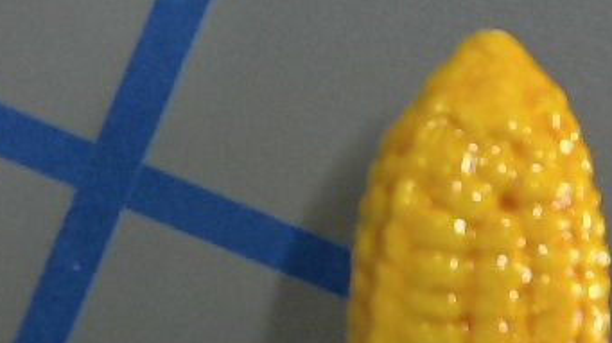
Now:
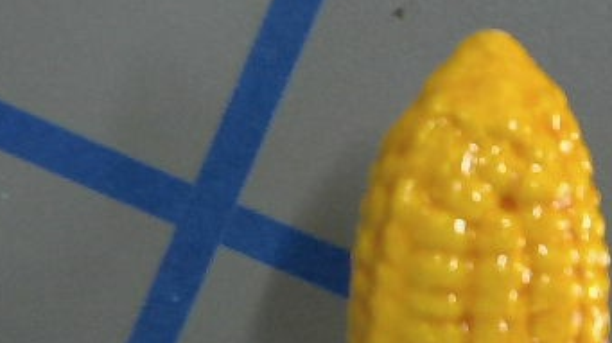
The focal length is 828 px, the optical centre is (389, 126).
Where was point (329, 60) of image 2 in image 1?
[243, 6]
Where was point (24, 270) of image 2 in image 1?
out of view
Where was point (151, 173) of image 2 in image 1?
[49, 130]
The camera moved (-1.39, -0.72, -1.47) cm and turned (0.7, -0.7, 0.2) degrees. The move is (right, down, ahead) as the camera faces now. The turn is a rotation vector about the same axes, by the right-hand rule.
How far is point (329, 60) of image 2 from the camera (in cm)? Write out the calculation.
Match in image 1: (243, 6)
Lens distortion: small
Corrected for the turn = (243, 6) rotated by (-0.7, 0.7, -0.2) degrees = (253, 17)
Disparity in x = 253 - 329 = -76 px
Pixels from centre = 253 - 389 = -136 px
Depth = (focal length × move right - pixels from centre × move ahead) / disparity = (828 × (-1.39) - (-136) × (-1.47)) / (-76) = (-1150.92 - 199.92) / (-76) = -1350.84 / (-76) = 17.8 cm
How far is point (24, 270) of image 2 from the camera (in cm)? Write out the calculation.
Match in image 1: out of view, so can't triangulate
Depth by eye ≈ 18.1 cm
